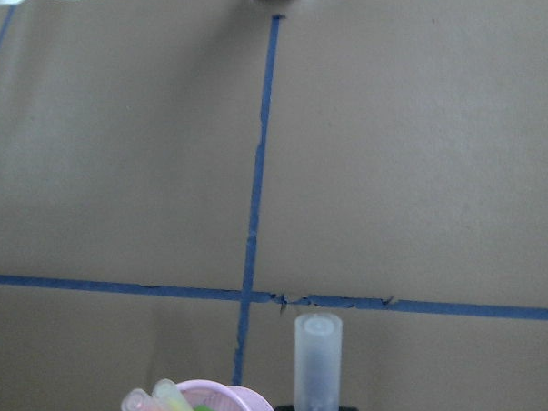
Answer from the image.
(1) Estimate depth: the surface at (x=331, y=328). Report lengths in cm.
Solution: It's 14.3 cm away.
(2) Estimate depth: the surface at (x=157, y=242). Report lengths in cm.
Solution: It's 43.3 cm away.
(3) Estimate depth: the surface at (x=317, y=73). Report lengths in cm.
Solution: It's 48.0 cm away.
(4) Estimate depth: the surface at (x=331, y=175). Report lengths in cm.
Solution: It's 42.8 cm away.
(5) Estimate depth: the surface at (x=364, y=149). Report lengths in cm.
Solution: It's 43.2 cm away.
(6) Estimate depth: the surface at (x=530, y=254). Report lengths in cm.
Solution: It's 36.5 cm away.
